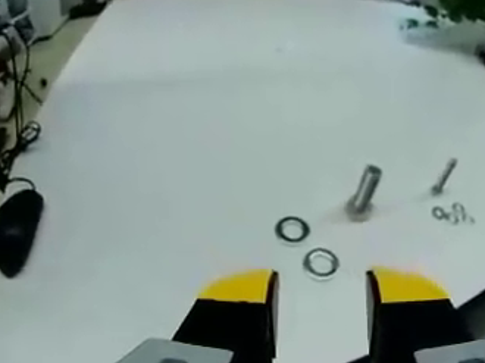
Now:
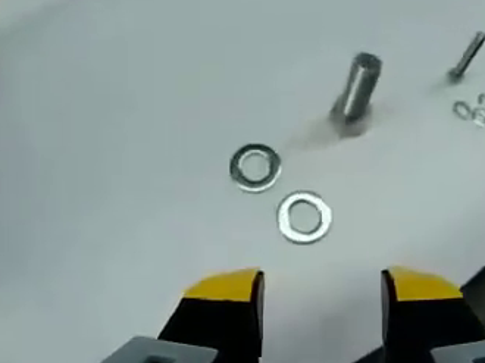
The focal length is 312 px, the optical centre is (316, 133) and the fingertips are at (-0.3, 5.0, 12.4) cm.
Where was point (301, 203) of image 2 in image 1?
[321, 257]
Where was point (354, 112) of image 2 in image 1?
[362, 205]
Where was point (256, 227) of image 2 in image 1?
[288, 266]
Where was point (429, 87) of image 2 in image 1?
[417, 195]
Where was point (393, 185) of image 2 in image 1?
[384, 254]
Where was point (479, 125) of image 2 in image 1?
[452, 224]
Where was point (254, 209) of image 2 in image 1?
[289, 256]
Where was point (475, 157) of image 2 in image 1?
[445, 244]
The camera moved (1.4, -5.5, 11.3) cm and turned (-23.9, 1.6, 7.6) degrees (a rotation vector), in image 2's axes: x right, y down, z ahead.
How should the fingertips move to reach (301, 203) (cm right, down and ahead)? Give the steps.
In image 1: (321, 257)
Lens distortion: too large to triangulate
Depth: about 20.7 cm
Right of the camera: about -1.0 cm
Down from the camera: about 4.8 cm
From the fingertips = (right, down, depth) - fingertips = (-1.0, 4.8, 20.7) - (-0.3, 5.0, 12.4) = (-0.7, -0.2, 8.3) cm
Is that point where the fingertips would close? no
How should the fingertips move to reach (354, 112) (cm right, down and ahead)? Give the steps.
In image 1: (362, 205)
Lens distortion: too large to triangulate
Depth: about 22.1 cm
Right of the camera = (x - centre x) * depth / focal length = (354 - 316) * 22.1 / 312 = 2.7 cm
Down from the camera = (y - centre y) * depth / focal length = (112 - 133) * 22.1 / 312 = -1.5 cm
From the fingertips = (right, down, depth) - fingertips = (2.7, -1.5, 22.1) - (-0.3, 5.0, 12.4) = (3.0, -6.5, 9.7) cm
Is that point where the fingertips would close? no
